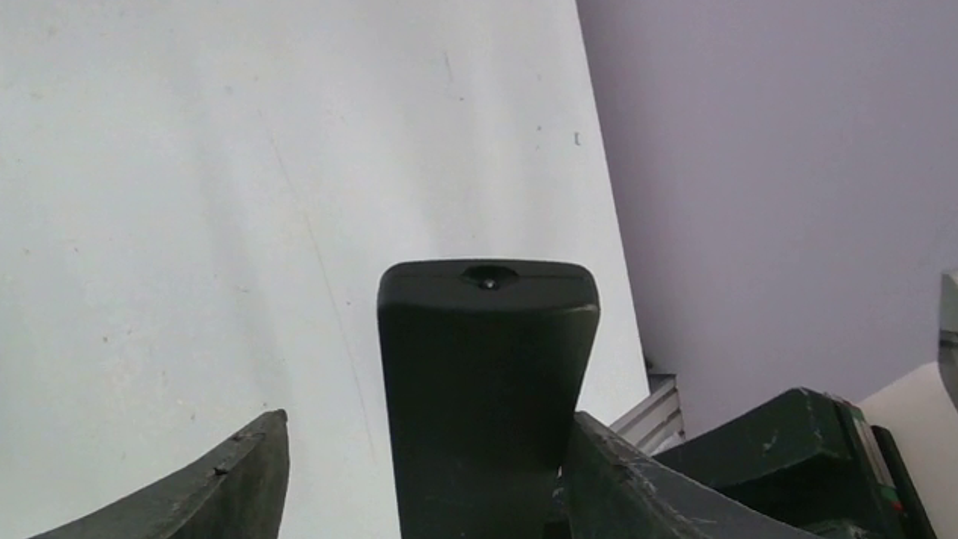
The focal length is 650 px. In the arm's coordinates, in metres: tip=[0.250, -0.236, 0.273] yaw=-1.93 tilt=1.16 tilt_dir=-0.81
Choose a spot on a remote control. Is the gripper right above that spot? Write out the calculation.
Remote control: at (485, 392)
Going straight down, the gripper lands at: (426, 430)
Error right in the image ≈ -0.003 m
Error up in the image ≈ 0.007 m
Image right, in the arm's axes = (cos(yaw), sin(yaw)) = (cos(-1.93), sin(-1.93)) = (-0.352, -0.936)
Image up, in the arm's axes = (-sin(yaw), cos(yaw)) = (0.936, -0.352)
Move = error right · image right + error up · image up = -0.003 · (-0.352, -0.936) + 0.007 · (0.936, -0.352) = (0.008, 0.000) m
Target = tip + move = (0.250, -0.236) + (0.008, 0.000) = (0.258, -0.236) m
Length of the move = √(0.008² + 0.000²) = 0.008 m
Lined up (within 0.02 m)? 0.008 < 0.02, so yes
